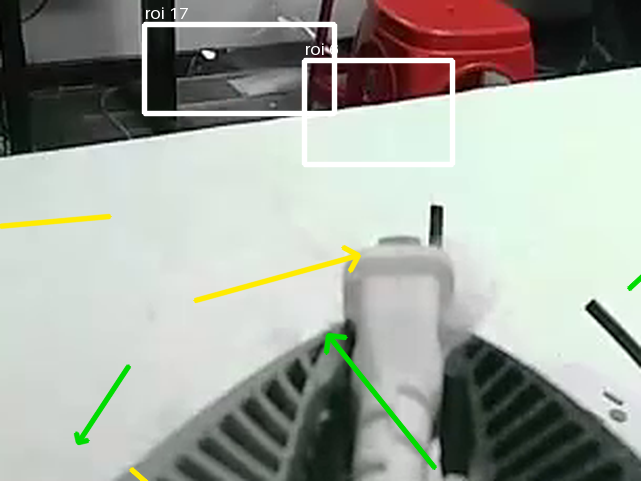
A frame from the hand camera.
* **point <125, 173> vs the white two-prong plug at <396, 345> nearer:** the white two-prong plug at <396, 345>
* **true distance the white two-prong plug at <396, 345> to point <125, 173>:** 36 cm
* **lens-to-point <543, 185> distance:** 47 cm
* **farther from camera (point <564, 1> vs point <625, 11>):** point <564, 1>
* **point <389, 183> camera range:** 47 cm
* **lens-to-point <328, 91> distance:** 205 cm
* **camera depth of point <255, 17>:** 235 cm
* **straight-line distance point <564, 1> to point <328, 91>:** 91 cm
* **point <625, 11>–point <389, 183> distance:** 175 cm
